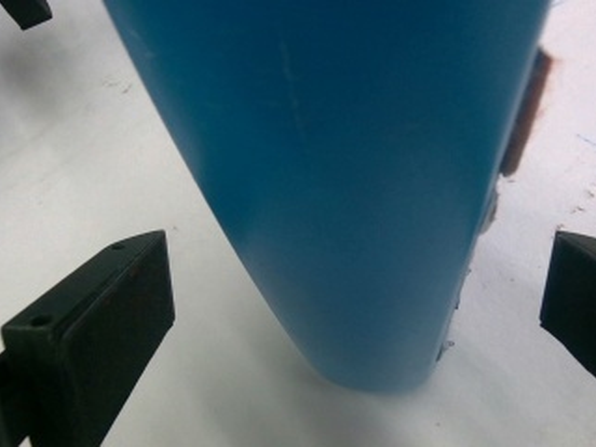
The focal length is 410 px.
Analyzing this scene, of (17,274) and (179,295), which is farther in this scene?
(17,274)

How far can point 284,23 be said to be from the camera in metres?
0.029

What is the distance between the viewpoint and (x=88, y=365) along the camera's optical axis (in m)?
0.061

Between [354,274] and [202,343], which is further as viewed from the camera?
[202,343]

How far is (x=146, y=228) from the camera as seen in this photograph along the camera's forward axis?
0.617 ft

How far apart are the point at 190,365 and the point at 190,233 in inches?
2.27

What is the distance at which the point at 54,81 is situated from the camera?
26.8 centimetres

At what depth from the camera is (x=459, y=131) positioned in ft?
0.120

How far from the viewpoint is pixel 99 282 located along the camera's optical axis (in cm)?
6.9

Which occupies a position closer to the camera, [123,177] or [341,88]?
[341,88]

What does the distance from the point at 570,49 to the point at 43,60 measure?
324 mm

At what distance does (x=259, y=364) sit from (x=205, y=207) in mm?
77

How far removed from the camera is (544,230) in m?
0.149

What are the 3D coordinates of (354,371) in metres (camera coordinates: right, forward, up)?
(0.014, 0.101, -0.037)

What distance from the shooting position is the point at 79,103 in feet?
0.818

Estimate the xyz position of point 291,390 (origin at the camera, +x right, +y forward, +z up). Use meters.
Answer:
(-0.002, 0.138, -0.057)

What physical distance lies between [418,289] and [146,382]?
0.413 ft

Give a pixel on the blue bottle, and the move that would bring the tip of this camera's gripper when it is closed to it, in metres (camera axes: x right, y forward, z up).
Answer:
(334, 187), offset (-0.011, -0.070, 0.010)
